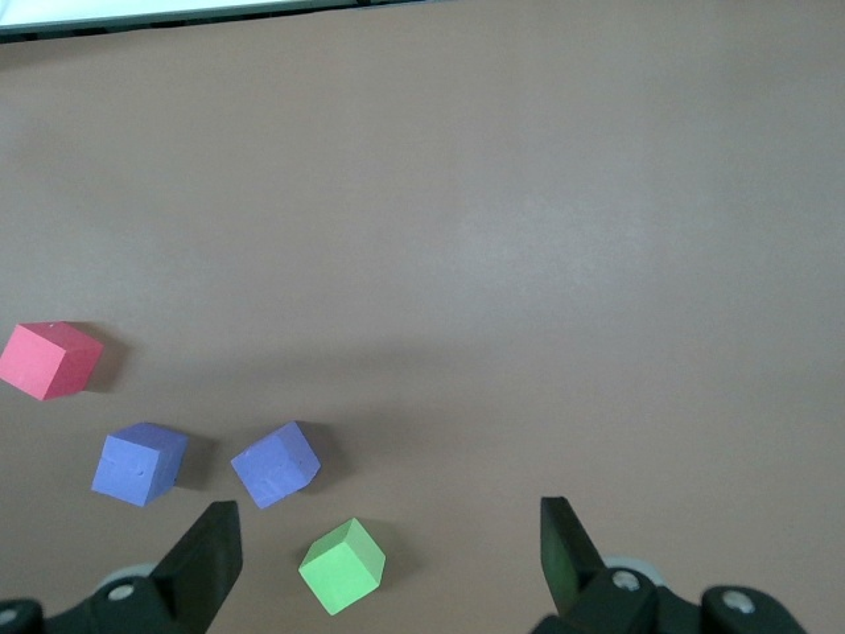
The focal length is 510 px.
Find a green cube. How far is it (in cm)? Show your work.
Pixel: (343, 565)
Endpoints: (310, 590), (375, 544)
Span in pixels = sqrt((375 - 310)^2 + (590 - 544)^2) = 80 px
Physical span: about 7.9 cm
Distance = focal length * physical span / span in pixels = 510 * 7.9 / 80 = 50.4 cm
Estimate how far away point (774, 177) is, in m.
0.529
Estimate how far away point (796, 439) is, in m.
0.540
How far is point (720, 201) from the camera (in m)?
0.533
